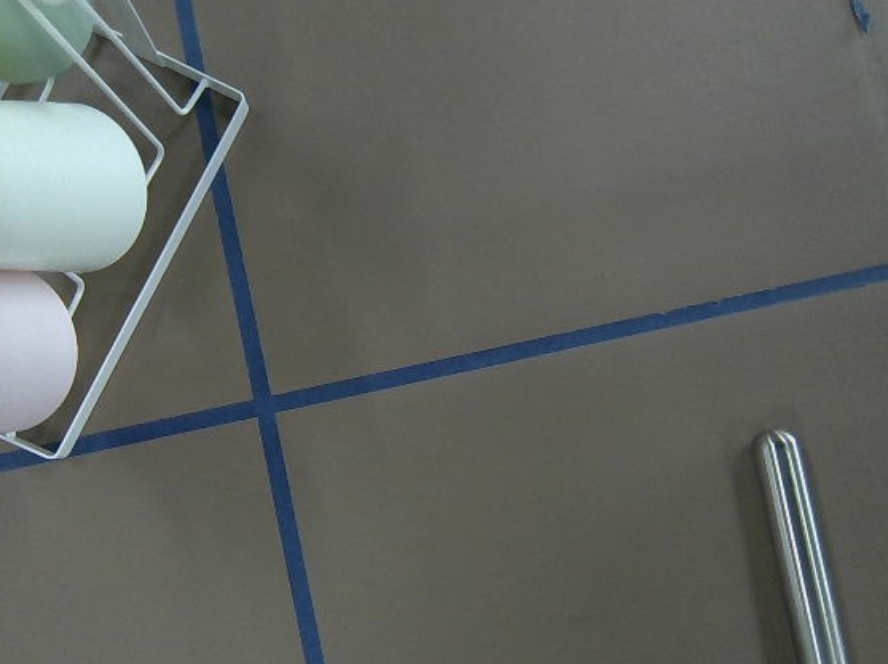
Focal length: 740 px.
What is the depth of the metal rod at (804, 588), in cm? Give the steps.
True span ≈ 2.5 cm
Edge pixels: (786, 593), (831, 583)
Apparent span = sqrt((831 - 786)^2 + (593 - 583)^2) = 46 px
Depth = focal length * true span / apparent span = 740 * 2.5 / 46 = 40.2 cm
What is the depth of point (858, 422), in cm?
42.9
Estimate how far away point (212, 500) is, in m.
0.406
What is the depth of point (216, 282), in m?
0.417
